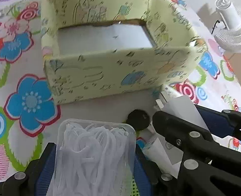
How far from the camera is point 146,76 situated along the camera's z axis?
187mm

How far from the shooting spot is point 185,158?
6.9 cm

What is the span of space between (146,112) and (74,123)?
0.439ft

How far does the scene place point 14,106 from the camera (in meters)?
0.180

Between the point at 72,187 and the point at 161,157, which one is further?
the point at 161,157

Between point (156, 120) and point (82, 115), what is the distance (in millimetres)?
113

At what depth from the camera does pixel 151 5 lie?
0.804ft

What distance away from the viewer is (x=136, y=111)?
0.221 meters

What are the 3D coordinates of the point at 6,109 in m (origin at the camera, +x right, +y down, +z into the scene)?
(-0.161, 0.014, 0.175)

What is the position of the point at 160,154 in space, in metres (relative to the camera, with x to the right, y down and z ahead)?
(0.052, 0.069, 0.181)

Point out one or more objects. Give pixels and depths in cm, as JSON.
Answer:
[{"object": "black round cap", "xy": [137, 119], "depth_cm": 21.6}]

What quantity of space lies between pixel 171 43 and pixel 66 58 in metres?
0.182

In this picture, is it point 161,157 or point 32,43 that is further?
point 32,43

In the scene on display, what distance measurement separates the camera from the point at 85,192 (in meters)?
0.096

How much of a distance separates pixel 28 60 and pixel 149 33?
23.2 cm

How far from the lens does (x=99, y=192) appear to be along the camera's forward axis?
97mm

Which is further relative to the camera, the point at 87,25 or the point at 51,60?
the point at 87,25

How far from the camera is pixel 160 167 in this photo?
7.27 inches
